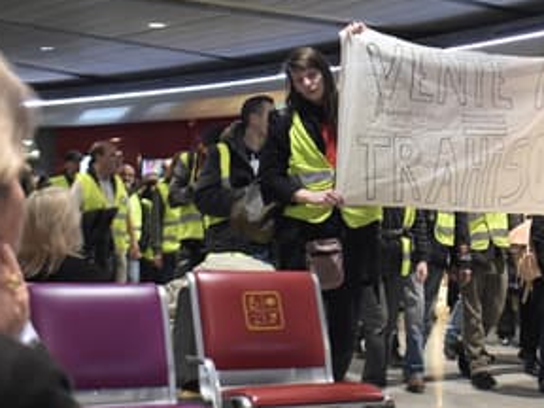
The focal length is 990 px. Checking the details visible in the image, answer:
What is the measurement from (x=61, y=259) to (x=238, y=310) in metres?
0.77

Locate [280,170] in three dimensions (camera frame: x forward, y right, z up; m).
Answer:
(4.44, 0.04, 0.15)

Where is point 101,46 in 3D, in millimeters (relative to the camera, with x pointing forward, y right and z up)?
(15475, -2578, 2410)

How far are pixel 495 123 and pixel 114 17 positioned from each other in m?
9.60

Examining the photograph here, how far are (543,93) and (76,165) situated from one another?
6123 millimetres

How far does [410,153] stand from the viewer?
13.7 feet

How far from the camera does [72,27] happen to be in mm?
13940

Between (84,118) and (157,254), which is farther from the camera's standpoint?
(84,118)

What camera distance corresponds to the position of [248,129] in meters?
5.44

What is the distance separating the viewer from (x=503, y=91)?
427cm

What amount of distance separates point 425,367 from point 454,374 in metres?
0.44

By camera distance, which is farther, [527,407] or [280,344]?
[527,407]

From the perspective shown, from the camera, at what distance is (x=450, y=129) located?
4228 mm

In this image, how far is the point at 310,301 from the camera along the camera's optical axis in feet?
13.9

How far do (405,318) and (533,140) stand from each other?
2.81 metres

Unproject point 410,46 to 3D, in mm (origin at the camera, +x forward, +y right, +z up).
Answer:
(4273, 607, 688)

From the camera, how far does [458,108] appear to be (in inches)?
167

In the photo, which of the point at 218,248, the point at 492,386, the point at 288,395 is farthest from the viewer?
the point at 492,386

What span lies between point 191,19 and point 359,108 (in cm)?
924

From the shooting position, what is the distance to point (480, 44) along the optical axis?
39.8 feet

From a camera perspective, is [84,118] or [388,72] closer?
[388,72]

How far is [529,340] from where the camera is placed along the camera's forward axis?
797cm

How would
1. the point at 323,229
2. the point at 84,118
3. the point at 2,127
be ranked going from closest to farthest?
the point at 2,127, the point at 323,229, the point at 84,118
